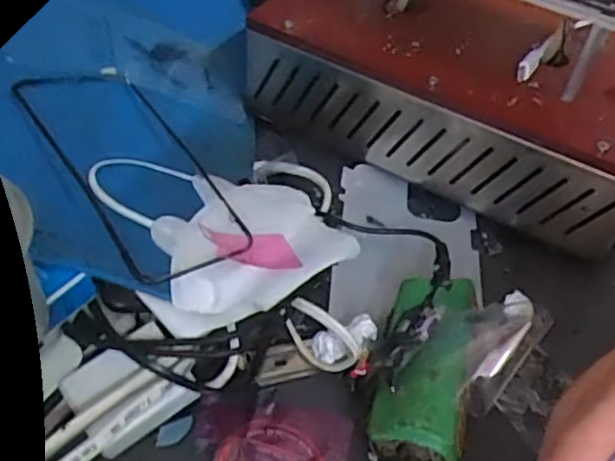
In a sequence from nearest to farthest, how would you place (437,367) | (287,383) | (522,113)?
(437,367), (287,383), (522,113)

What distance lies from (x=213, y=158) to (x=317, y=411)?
0.17m

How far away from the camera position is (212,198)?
35.9 cm

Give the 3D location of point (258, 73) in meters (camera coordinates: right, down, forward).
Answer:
(-0.034, -0.109, 0.449)

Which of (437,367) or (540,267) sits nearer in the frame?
(437,367)

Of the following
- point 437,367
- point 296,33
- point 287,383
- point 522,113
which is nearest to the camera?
point 437,367

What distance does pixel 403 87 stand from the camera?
1.281 feet

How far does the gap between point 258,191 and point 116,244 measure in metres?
0.10

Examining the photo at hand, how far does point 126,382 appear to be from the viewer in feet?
0.97

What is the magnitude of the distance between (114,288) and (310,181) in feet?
0.55

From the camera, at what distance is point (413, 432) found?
284 mm

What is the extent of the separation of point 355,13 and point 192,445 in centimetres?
29.0

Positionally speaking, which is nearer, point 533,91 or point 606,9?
point 606,9

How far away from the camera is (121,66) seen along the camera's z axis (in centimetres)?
40.2

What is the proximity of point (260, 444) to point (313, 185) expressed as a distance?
7.19 inches

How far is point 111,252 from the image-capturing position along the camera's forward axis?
304 millimetres

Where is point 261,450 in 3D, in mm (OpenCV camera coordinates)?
(-21, 103, 304)

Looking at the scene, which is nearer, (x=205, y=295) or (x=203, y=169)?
(x=205, y=295)

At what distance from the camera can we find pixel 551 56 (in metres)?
0.41

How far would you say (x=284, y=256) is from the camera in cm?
33.7

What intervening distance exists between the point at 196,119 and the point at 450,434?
0.817ft

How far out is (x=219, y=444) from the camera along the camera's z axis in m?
0.31

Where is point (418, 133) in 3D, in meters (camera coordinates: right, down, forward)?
(0.069, -0.060, 0.402)
